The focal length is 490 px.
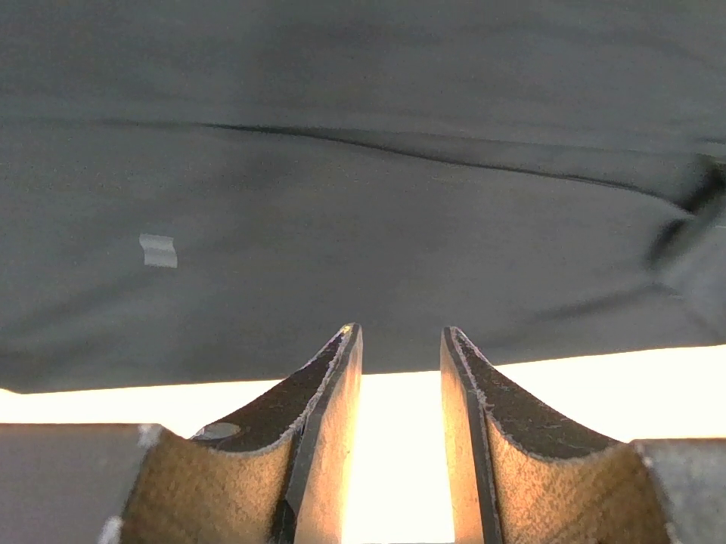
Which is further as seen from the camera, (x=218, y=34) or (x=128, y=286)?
(x=128, y=286)

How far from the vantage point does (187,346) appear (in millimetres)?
250

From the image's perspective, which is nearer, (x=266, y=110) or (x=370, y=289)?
(x=266, y=110)

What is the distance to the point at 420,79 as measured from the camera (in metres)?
0.237

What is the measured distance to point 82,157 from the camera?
211 mm

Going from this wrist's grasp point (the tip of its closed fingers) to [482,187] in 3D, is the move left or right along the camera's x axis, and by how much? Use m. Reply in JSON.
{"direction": "right", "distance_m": 0.054}

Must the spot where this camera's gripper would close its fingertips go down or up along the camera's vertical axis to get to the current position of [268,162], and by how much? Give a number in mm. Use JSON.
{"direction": "up", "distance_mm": 71}

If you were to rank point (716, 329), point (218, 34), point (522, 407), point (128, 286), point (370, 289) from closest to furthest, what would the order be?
point (522, 407) → point (218, 34) → point (128, 286) → point (370, 289) → point (716, 329)

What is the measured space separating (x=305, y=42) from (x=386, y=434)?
8.80 inches

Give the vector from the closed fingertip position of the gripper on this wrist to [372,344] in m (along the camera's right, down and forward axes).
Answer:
(-0.006, 0.021, 0.131)

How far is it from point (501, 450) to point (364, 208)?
19.7 centimetres

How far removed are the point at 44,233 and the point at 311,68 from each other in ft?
0.439

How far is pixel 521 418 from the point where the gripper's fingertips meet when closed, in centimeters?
7.1

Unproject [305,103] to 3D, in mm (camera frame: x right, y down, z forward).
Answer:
(-25, -77, 226)

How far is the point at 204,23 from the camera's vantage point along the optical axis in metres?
0.205

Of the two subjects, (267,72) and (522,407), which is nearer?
(522,407)

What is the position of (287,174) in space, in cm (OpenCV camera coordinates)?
(-3.5, -4.6, 23.5)

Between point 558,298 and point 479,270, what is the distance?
0.216 ft

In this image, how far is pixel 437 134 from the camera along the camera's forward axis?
24.8 centimetres

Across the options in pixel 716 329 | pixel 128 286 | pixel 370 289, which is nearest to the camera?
pixel 128 286

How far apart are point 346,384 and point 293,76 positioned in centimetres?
16.2

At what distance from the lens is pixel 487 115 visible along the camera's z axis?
0.822ft

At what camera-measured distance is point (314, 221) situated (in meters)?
0.246

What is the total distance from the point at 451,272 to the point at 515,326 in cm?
6.3

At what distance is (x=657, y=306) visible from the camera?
1.102ft

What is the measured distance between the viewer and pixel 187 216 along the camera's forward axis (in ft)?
0.752

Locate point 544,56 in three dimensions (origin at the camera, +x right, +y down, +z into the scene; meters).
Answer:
(0.094, -0.112, 0.248)
